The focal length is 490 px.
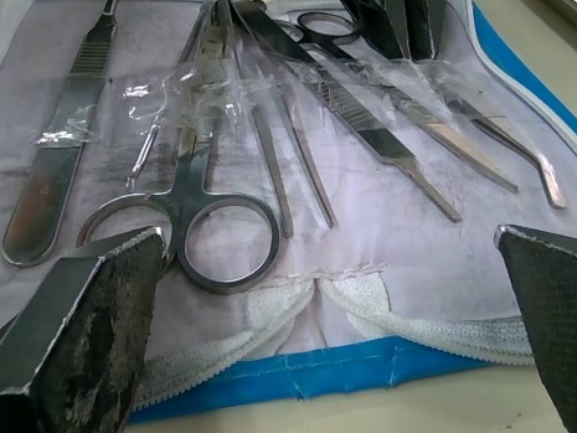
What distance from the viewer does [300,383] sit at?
9.5 centimetres

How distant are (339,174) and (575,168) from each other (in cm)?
6.6

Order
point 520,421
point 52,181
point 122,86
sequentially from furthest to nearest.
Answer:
point 122,86, point 52,181, point 520,421

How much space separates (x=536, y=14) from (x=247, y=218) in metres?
0.178

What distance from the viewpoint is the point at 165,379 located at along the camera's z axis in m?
0.093

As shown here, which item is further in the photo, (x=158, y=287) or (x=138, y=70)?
(x=138, y=70)

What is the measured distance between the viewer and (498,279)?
109mm

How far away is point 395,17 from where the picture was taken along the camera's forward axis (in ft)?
0.542

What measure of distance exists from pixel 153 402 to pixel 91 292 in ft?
0.111

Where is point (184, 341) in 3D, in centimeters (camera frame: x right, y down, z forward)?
(-2.1, 2.5, 9.8)

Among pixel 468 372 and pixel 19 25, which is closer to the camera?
pixel 468 372

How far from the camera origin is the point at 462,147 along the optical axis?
0.136 meters

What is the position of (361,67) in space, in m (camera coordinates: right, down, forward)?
(0.025, -0.051, 0.165)

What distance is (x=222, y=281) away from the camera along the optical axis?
0.346ft

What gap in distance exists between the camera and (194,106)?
14.3 centimetres

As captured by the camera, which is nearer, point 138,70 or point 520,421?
point 520,421

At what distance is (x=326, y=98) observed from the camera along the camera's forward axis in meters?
0.150

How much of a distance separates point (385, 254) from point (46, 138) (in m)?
0.095

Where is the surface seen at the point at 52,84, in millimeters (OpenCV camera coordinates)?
(-74, -41, 150)

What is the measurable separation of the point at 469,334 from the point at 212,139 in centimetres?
8.1

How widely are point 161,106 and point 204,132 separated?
18 millimetres

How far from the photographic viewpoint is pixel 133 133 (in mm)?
135

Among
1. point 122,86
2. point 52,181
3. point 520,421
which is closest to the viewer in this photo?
point 520,421
